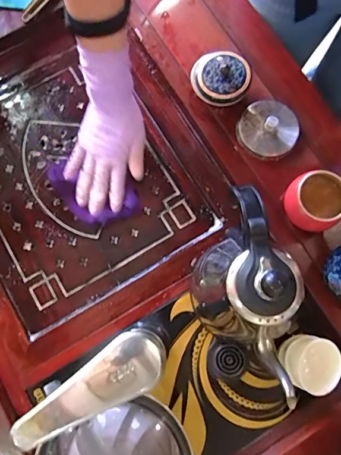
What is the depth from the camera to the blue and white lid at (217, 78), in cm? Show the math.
Opposite edges: (189, 78), (251, 78)
Actual size across the view: about 8.4 cm
Size in pixels = 251 - 189 = 62 px
Focal length: about 390 px
Distance from the camera = focal length * actual size / size in pixels = 390 * 8.4 / 62 = 52.8 cm
